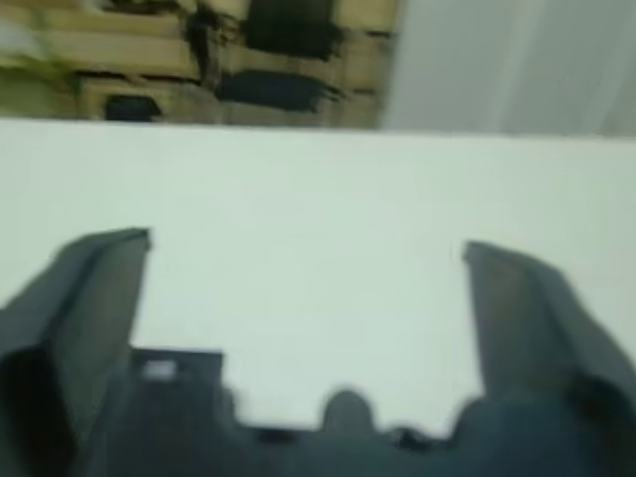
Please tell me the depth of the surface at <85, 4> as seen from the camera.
2.63 m
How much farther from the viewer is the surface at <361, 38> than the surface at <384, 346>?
2.57 m
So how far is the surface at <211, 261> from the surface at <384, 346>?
0.15 m
